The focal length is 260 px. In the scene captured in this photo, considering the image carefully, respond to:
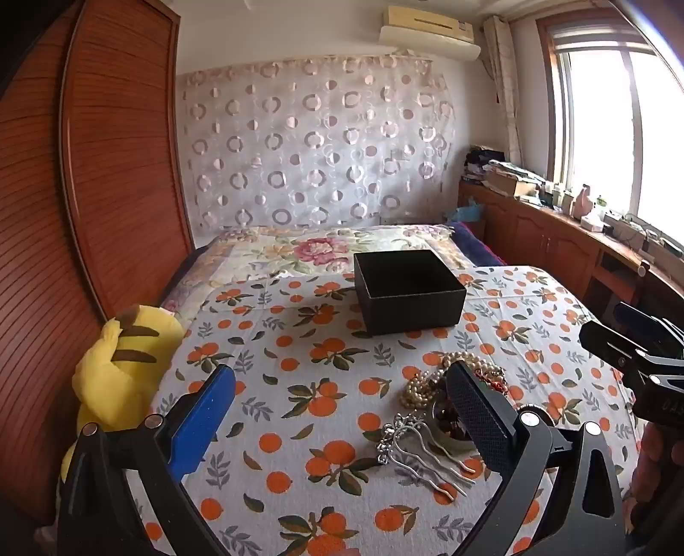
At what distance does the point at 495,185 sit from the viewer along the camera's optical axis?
1.663m

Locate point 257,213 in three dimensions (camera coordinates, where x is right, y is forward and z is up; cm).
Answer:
(-71.0, 209.5, 66.3)

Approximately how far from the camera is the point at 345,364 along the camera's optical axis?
0.944 ft

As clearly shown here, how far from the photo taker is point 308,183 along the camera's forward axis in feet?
6.640

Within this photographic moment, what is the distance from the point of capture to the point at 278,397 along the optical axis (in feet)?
0.820

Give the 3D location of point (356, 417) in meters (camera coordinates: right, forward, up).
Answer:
(0.014, 0.229, -0.119)

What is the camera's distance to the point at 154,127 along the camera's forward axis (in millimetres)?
755

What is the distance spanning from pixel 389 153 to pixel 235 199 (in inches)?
53.17

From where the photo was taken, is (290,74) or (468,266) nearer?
(468,266)

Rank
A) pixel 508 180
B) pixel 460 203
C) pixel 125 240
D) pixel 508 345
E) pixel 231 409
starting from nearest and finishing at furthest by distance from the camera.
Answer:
pixel 231 409
pixel 508 345
pixel 125 240
pixel 508 180
pixel 460 203

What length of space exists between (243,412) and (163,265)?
3.336ft

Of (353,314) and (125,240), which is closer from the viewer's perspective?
(353,314)

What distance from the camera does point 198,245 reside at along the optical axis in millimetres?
2134

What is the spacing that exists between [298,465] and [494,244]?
80.56 inches

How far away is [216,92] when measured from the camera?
1500mm

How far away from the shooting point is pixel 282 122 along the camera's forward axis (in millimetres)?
1736

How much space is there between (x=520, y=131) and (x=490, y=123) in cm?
34.7

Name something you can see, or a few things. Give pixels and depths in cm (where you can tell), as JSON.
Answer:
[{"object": "silver hair comb", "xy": [419, 449], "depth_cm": 19.4}, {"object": "floral bedspread", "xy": [308, 252], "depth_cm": 124.0}, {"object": "open black box", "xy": [408, 291]}, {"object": "yellow plush toy", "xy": [116, 377]}, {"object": "orange-print cloth", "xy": [299, 364], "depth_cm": 29.0}, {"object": "wooden wardrobe", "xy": [86, 171]}]
